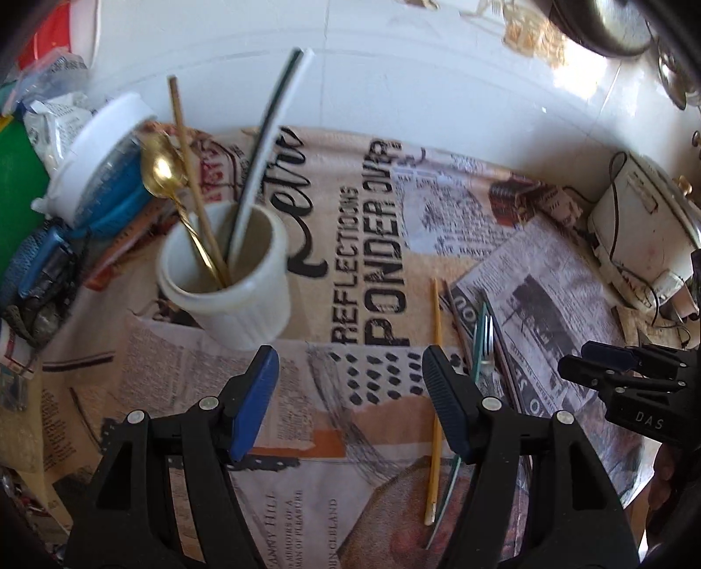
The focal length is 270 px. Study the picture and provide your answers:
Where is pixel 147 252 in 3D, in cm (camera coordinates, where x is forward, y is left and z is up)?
(25.3, 24.3, 3.5)

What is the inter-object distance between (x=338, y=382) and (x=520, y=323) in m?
0.204

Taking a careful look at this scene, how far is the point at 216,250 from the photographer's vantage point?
177 millimetres

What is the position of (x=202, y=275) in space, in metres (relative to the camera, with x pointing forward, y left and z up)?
(0.182, 0.112, 0.005)

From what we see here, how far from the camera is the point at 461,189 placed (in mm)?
371

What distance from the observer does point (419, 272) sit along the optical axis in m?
0.275

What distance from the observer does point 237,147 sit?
31.4 cm

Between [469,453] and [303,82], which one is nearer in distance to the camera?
[469,453]

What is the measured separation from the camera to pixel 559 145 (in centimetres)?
30.3

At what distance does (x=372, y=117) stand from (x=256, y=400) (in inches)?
13.87

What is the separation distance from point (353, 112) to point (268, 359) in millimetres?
330

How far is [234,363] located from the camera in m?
0.204

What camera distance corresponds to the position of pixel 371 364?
21.8 centimetres

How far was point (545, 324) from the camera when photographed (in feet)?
0.831

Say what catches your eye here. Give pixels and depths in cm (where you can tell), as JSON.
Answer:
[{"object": "gold spoon", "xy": [160, 169], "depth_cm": 13.5}, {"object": "black-and-white stick", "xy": [267, 145], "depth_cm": 15.8}, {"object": "white lidded container", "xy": [97, 149]}, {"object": "white cup", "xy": [237, 280]}, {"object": "tan chopstick", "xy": [193, 175], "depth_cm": 15.6}]

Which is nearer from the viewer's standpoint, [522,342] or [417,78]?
[522,342]

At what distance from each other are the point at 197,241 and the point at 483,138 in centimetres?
38.9

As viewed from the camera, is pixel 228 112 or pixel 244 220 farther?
pixel 228 112
